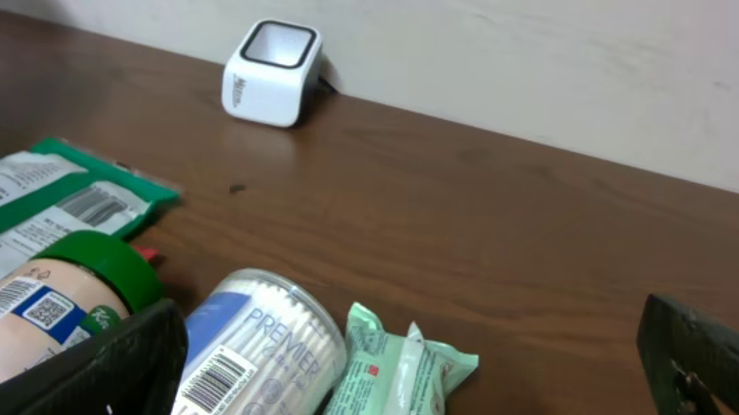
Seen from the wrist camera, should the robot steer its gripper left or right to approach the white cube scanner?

Left.

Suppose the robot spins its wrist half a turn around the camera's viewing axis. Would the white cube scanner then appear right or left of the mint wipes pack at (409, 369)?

Right.

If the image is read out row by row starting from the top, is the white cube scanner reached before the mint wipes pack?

Yes.

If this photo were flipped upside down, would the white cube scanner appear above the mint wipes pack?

No.

